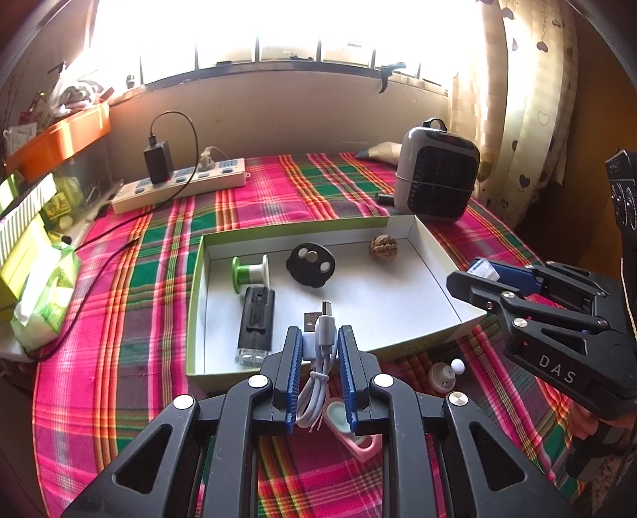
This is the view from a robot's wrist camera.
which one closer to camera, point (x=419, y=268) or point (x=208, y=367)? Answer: point (x=208, y=367)
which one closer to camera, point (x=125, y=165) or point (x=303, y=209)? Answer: point (x=303, y=209)
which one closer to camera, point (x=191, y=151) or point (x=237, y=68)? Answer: point (x=237, y=68)
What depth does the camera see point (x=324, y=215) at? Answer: 322 millimeters
